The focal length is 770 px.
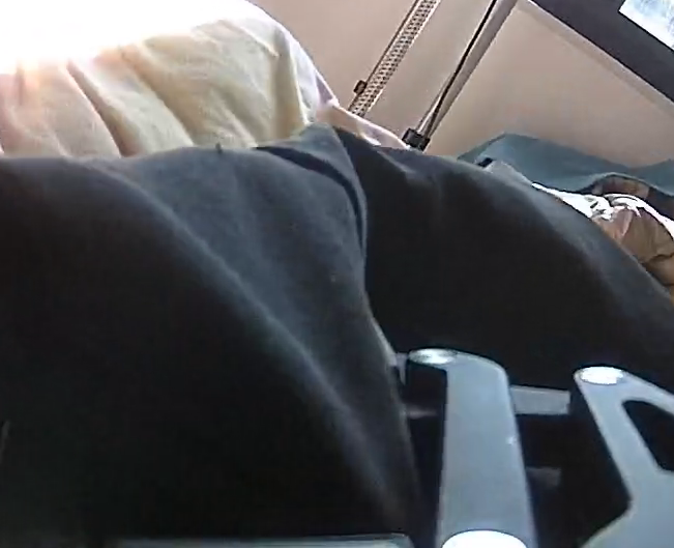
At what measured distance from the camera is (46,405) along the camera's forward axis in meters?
0.067

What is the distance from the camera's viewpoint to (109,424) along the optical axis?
6.8 cm

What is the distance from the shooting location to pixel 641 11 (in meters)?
1.614

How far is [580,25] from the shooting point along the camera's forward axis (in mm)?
1593
